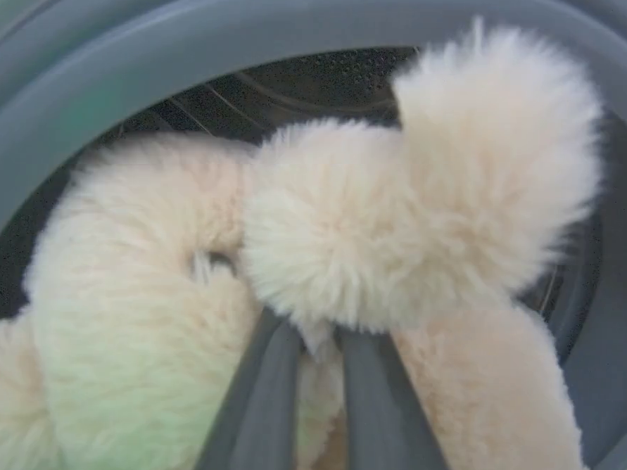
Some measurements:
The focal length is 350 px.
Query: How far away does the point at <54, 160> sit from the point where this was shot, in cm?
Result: 8.9
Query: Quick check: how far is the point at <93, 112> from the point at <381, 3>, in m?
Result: 0.074
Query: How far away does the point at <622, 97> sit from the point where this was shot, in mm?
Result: 93
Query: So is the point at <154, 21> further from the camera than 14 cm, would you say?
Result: No.
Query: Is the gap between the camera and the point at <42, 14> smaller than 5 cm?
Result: No.
